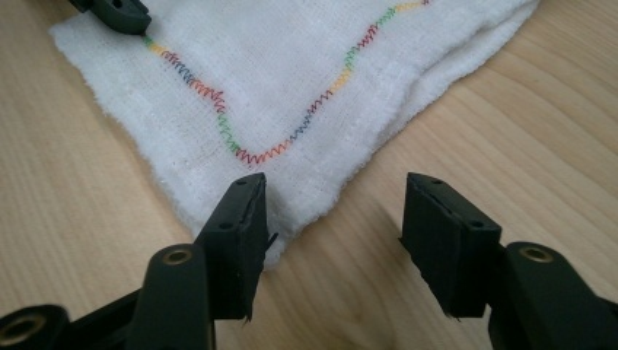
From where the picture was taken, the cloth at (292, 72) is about 125 millimeters away.
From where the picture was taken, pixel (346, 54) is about 126 millimeters away.
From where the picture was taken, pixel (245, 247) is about 71 millimeters away.
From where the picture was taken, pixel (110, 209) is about 115 millimeters away.
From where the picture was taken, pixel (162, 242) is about 110 millimeters away.
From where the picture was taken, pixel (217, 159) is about 109 millimeters away.
